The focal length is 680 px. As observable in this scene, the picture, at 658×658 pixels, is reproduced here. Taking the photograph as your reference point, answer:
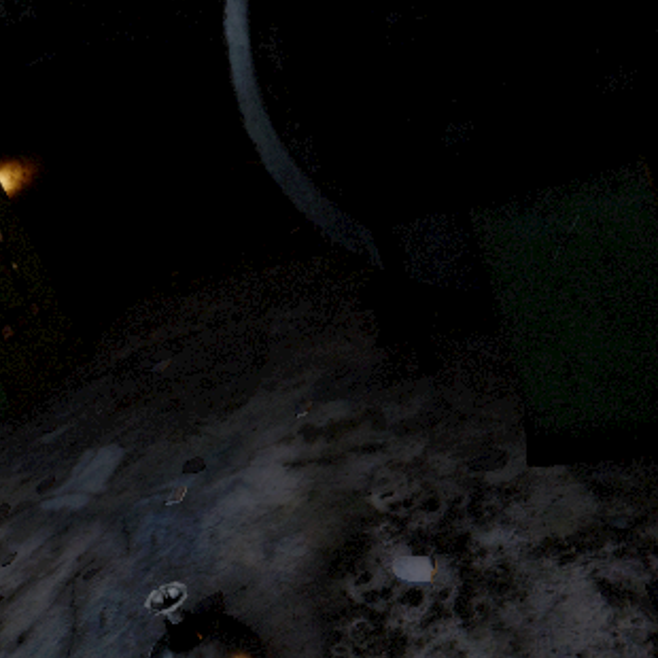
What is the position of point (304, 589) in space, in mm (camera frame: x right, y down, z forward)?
(-152, 1213, 3361)

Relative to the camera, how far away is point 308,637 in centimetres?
310

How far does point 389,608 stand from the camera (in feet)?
10.2

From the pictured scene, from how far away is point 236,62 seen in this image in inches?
175

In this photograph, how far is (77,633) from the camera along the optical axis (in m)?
3.58

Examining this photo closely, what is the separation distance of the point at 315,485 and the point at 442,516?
835 mm

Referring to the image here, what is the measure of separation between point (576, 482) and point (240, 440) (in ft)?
7.26

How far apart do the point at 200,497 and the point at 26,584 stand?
1.18 metres

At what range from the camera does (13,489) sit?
5.30 meters

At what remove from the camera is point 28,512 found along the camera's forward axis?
4.88 meters

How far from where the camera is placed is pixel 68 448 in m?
5.61

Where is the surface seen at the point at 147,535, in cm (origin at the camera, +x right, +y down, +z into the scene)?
(-114, 124, 414)

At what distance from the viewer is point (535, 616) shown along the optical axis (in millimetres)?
2869

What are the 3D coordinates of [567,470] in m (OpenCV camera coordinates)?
(1.09, 0.65, 3.52)

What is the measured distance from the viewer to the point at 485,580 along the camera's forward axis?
309cm

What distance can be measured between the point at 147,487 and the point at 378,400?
168cm
